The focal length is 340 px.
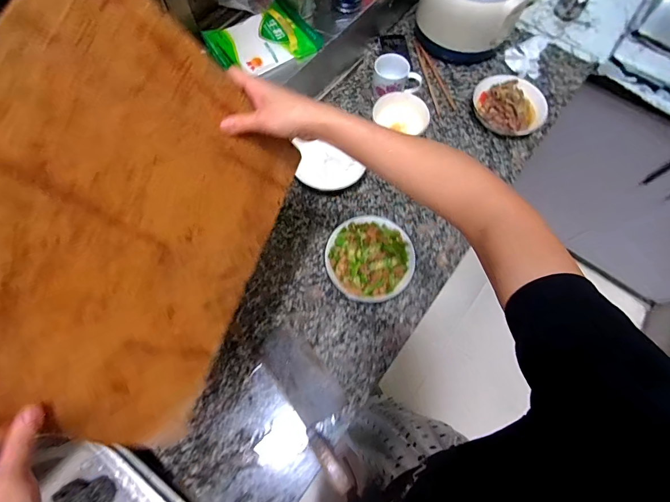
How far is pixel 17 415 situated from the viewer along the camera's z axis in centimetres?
27.6

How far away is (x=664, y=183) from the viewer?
3.406 ft

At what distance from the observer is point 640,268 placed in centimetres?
133.3

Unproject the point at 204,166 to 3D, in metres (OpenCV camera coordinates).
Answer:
(-0.141, -0.092, 0.371)

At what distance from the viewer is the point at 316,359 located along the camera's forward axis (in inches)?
24.47

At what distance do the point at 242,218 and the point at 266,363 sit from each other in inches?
12.35

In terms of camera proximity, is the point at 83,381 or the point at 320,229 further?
the point at 320,229

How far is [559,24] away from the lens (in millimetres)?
958

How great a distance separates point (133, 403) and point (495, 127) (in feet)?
2.79

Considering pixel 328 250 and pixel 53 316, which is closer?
pixel 53 316

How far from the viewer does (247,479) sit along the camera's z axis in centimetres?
55.4

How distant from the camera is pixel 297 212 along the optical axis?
0.73 meters

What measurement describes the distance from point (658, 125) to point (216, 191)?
1.16m

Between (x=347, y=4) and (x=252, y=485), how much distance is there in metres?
0.96

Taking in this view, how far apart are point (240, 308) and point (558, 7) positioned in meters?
1.19

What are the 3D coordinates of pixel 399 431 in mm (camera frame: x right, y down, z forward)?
(115, 326, 624)

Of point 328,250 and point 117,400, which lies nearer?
point 117,400

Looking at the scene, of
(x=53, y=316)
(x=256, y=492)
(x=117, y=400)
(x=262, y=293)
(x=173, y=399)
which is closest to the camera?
(x=53, y=316)

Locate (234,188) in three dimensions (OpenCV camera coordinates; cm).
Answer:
(-11.9, -7.4, 40.4)

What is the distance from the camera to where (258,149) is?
417mm

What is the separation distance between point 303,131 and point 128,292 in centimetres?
24.0

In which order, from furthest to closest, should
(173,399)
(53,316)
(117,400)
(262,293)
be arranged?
(262,293) → (173,399) → (117,400) → (53,316)

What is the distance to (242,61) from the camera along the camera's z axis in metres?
0.68
